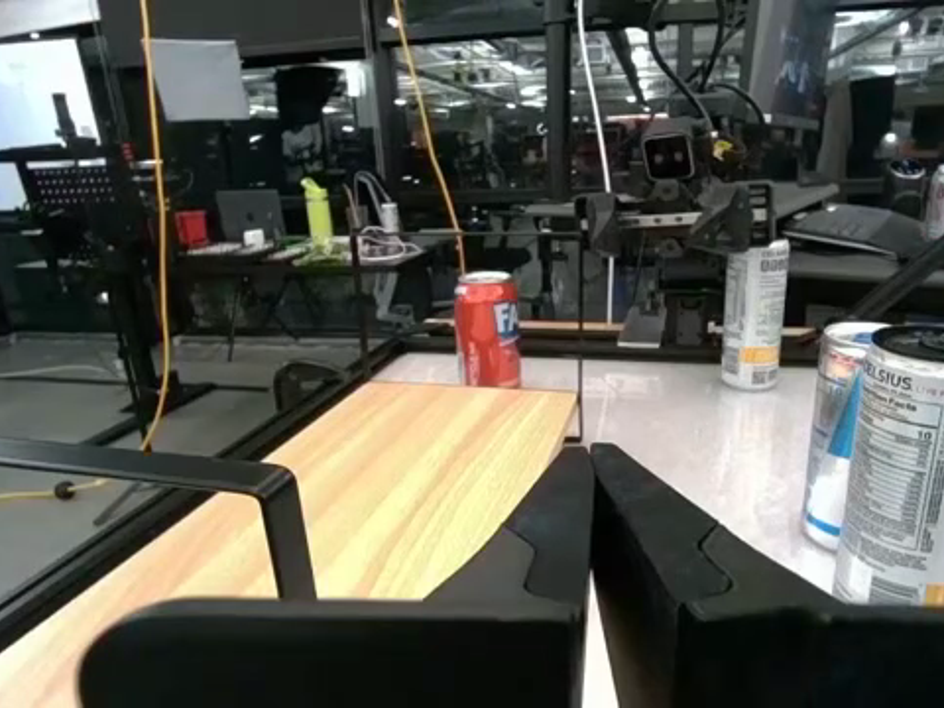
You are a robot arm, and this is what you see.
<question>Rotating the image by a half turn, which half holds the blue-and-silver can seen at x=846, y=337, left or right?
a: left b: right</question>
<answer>a</answer>
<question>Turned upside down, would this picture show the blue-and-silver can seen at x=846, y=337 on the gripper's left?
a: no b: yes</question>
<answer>b</answer>
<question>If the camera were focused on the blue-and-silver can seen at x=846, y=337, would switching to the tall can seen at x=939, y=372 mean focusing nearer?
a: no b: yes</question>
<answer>b</answer>
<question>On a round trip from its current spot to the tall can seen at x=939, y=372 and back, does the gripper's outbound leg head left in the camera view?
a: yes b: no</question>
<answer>b</answer>
